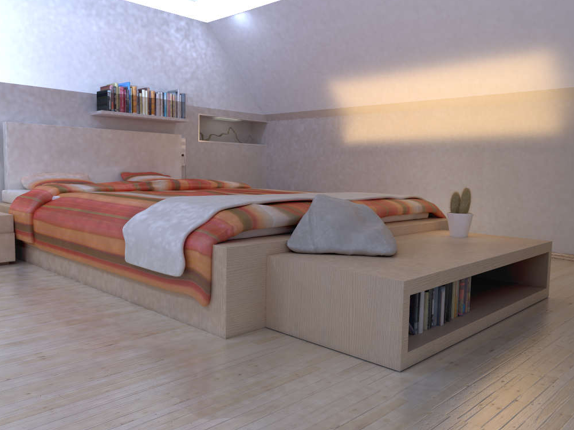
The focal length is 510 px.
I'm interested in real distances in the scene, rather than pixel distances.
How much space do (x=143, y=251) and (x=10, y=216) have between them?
5.30 feet

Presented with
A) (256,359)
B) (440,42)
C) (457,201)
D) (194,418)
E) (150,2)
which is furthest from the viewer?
(150,2)

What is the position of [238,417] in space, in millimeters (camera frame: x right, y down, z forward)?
(-129, 537, 1347)

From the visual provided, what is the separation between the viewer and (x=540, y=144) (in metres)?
4.04

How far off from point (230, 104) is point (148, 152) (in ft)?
4.12

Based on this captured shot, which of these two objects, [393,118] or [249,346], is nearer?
[249,346]

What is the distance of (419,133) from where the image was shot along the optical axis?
477 cm

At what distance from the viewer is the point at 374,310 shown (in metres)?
1.73

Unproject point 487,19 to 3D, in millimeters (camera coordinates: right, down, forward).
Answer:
(1481, -1445, 3757)

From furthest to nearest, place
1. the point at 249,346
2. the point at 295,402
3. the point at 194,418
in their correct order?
1. the point at 249,346
2. the point at 295,402
3. the point at 194,418

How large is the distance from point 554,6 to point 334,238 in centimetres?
257

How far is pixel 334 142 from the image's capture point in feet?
18.0

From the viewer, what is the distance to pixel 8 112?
13.5ft

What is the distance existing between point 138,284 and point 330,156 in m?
3.47

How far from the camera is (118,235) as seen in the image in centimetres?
244

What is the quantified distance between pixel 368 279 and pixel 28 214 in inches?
95.3

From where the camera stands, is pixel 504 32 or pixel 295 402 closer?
pixel 295 402

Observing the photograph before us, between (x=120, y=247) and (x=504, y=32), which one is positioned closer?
(x=120, y=247)

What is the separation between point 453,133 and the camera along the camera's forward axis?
14.9ft

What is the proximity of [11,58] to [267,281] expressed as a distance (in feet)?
10.9

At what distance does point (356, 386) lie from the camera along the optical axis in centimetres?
156

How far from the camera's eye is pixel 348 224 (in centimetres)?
220

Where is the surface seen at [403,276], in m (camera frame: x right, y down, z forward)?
(0.39, 0.21, 1.72)
